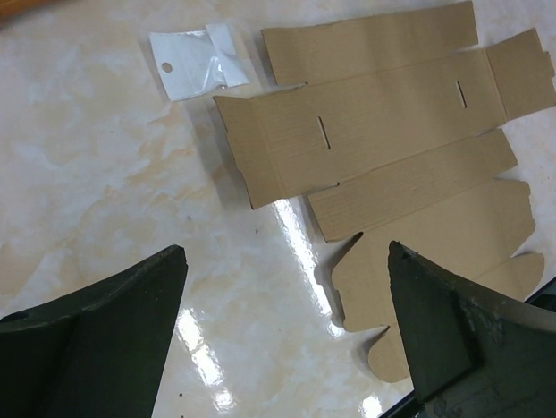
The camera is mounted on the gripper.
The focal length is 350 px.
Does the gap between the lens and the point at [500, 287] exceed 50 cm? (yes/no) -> no
